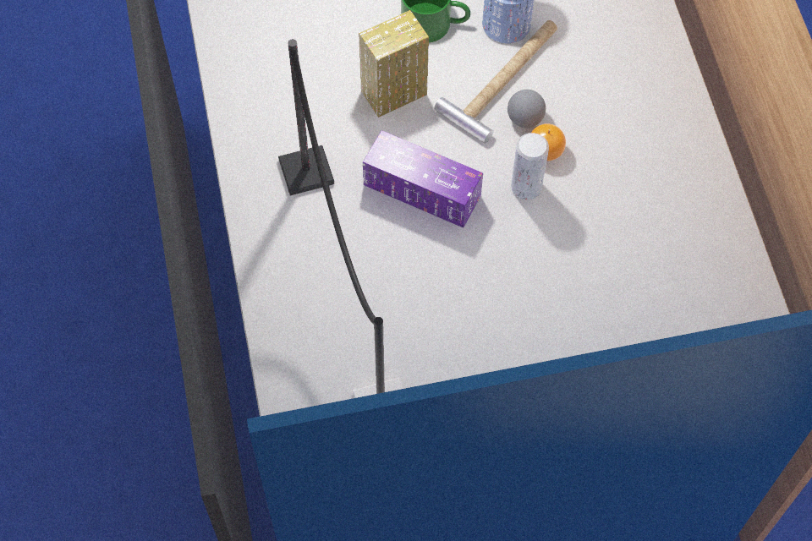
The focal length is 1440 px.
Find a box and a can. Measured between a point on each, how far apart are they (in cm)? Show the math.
Box: at (422, 178), depth ≈ 238.2 cm
Can: at (529, 166), depth ≈ 235.2 cm
Gap in the image plane ≈ 17.6 cm
Depth gap = 238.2 - 235.2 = 3.0 cm
Straight-line distance = √(gap in the image plane² + depth gap²) = √(17.6² + 3.0²) = 17.9 cm
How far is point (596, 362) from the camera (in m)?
1.933
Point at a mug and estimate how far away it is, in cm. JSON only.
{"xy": [435, 15], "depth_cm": 253.5}
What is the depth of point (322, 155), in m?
2.474
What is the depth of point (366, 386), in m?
2.279
